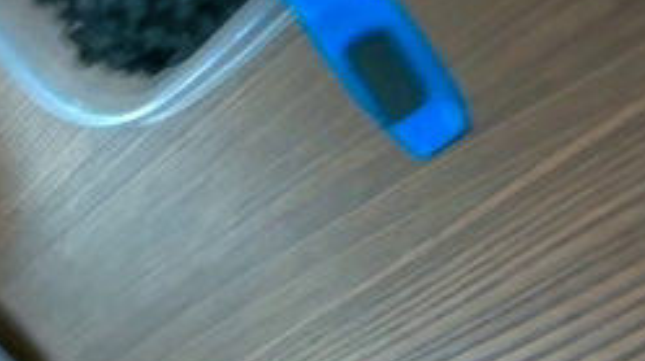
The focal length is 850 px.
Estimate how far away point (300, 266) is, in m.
0.364
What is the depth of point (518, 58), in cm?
30.2
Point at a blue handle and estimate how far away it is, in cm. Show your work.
Location: (355, 19)
Edges: (322, 55), (396, 2)
Span in pixels = sqrt((396 - 322)^2 + (55 - 2)^2) = 91 px
Real span ≈ 2.5 cm
Depth = focal length * real span / span in pixels = 850 * 2.5 / 91 = 23.4 cm
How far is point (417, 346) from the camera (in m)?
0.358
